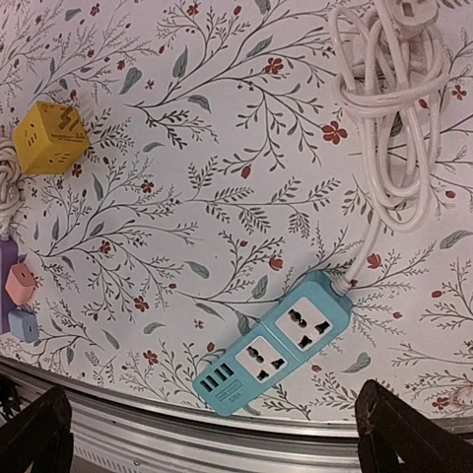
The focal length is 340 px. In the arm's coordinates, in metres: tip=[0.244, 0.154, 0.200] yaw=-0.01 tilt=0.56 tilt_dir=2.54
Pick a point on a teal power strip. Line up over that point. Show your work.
Teal power strip: at (311, 315)
Where the gripper would land: (314, 277)
Offset right in the picture: about 0.000 m
Offset up in the picture: about -0.028 m
Picture right, in the arm's axes = (cos(yaw), sin(yaw)) = (cos(-0.01), sin(-0.01)) = (1.000, -0.010)
Picture up, in the arm's axes = (-sin(yaw), cos(yaw)) = (0.010, 1.000)
Move = offset right * picture right + offset up * picture up = 0.000 * (1.000, -0.010) + (-0.028) * (0.010, 1.000) = (0.000, -0.028) m
New position = tip + move = (0.244, 0.154) + (0.000, -0.028) = (0.244, 0.126) m
Distance to move = sqrt(0.000^2 + (-0.028)^2) = 0.028 m
Lined up to begin with (within 0.02 m)? 0.028 >= 0.02, so no
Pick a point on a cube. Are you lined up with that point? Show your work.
Cube: at (51, 140)
Where the gripper would land: (314, 277)
Offset right in the picture: about -0.242 m
Offset up in the picture: about 0.124 m
Picture right, in the arm's axes = (cos(yaw), sin(yaw)) = (cos(-0.01), sin(-0.01)) = (1.000, -0.010)
Picture up, in the arm's axes = (-sin(yaw), cos(yaw)) = (0.010, 1.000)
Move = offset right * picture right + offset up * picture up = -0.242 * (1.000, -0.010) + 0.124 * (0.010, 1.000) = (-0.241, 0.126) m
New position = tip + move = (0.244, 0.154) + (-0.241, 0.126) = (0.003, 0.280) m
Distance to move = sqrt((-0.241)^2 + 0.126^2) = 0.272 m
Lined up (within 0.02 m)? 0.272 >= 0.02, so no
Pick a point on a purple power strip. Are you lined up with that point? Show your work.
Purple power strip: at (1, 251)
Where the gripper would land: (314, 277)
Offset right in the picture: about -0.414 m
Offset up in the picture: about -0.005 m (as if seen from straight overhead; perspective puts the point's pixel above the landing spot)
Picture right, in the arm's axes = (cos(yaw), sin(yaw)) = (cos(-0.01), sin(-0.01)) = (1.000, -0.010)
Picture up, in the arm's axes = (-sin(yaw), cos(yaw)) = (0.010, 1.000)
Move = offset right * picture right + offset up * picture up = -0.414 * (1.000, -0.010) + (-0.005) * (0.010, 1.000) = (-0.414, -0.001) m
New position = tip + move = (0.244, 0.154) + (-0.414, -0.001) = (-0.170, 0.153) m
Distance to move = sqrt((-0.414)^2 + (-0.001)^2) = 0.414 m
Lined up (within 0.02 m)? 0.414 >= 0.02, so no
